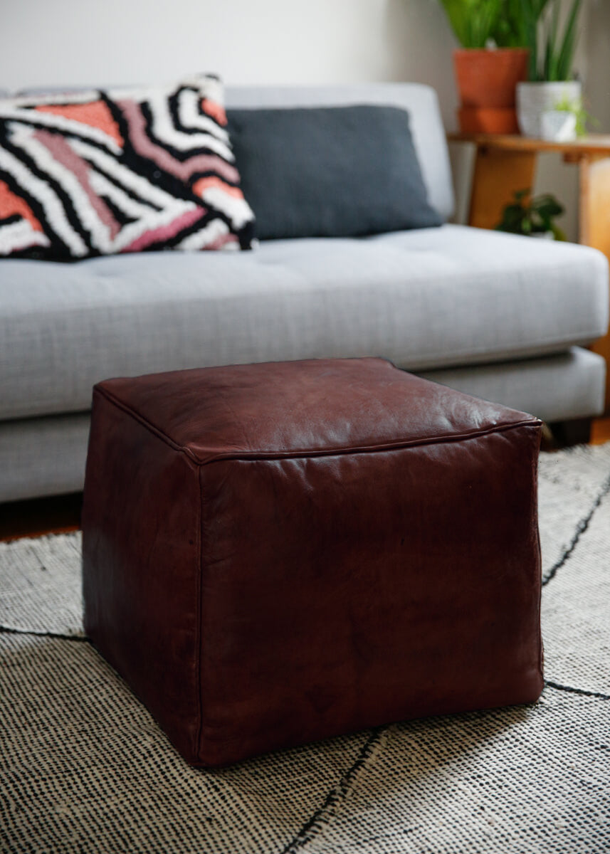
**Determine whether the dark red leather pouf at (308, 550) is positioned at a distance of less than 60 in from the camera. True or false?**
False

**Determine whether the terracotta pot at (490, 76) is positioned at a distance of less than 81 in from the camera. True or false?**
False

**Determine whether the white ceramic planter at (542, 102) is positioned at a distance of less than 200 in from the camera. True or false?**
True

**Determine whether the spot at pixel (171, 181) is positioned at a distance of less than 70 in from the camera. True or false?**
False

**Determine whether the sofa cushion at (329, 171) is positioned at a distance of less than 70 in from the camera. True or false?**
False

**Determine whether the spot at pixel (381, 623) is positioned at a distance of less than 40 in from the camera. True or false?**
False

